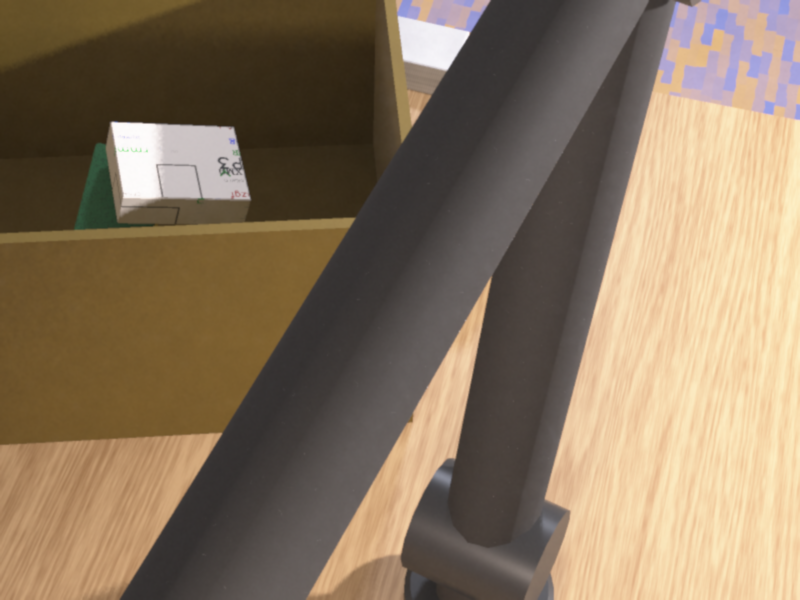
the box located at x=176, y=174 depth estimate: 106.4cm.
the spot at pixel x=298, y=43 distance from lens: 120.4cm.
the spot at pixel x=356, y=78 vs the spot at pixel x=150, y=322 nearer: The spot at pixel x=150, y=322.
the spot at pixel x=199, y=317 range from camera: 100.0cm.
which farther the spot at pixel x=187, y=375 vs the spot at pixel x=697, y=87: The spot at pixel x=697, y=87.
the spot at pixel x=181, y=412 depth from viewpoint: 108.2cm.
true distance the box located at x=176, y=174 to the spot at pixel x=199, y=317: 12.2cm.
